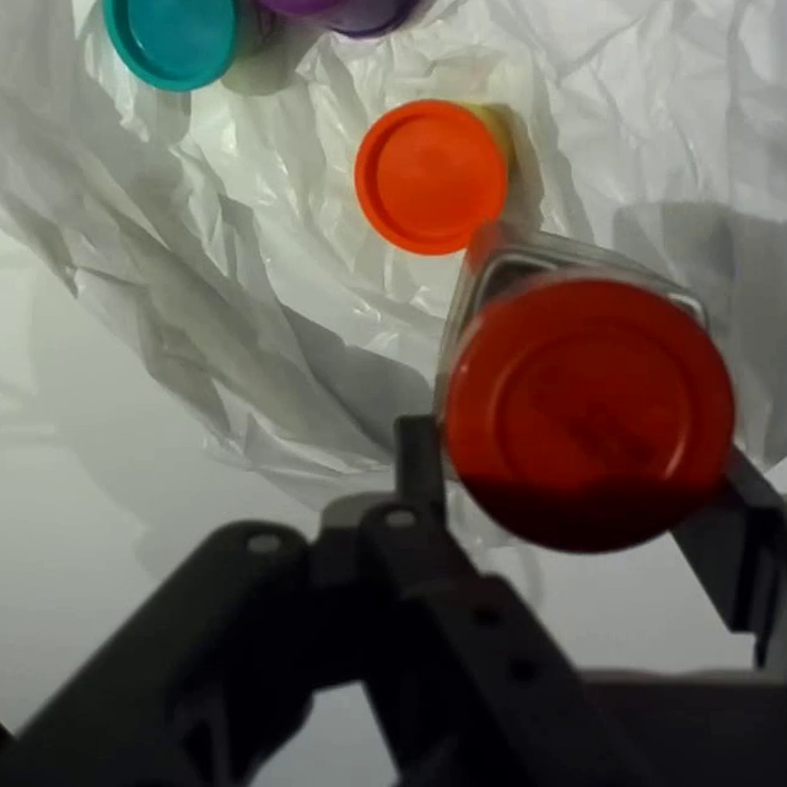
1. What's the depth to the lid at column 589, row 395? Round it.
around 5 in
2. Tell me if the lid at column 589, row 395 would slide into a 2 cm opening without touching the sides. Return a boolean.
false
